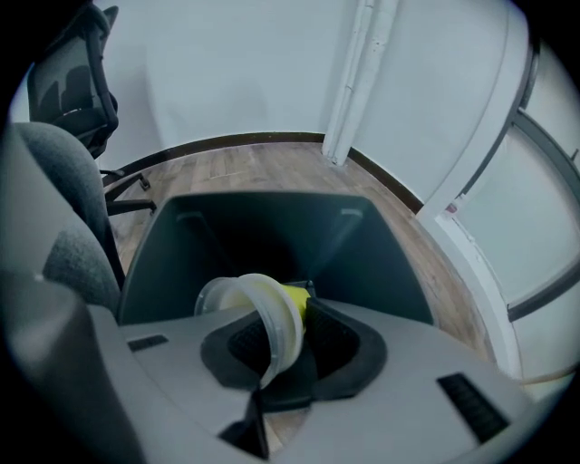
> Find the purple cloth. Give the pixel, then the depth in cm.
I can't tell, because I don't see any purple cloth.
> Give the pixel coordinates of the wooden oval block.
The camera can't see the wooden oval block from here.
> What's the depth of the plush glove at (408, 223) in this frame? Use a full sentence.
I can't find the plush glove in this picture.
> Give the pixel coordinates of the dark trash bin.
(273, 235)
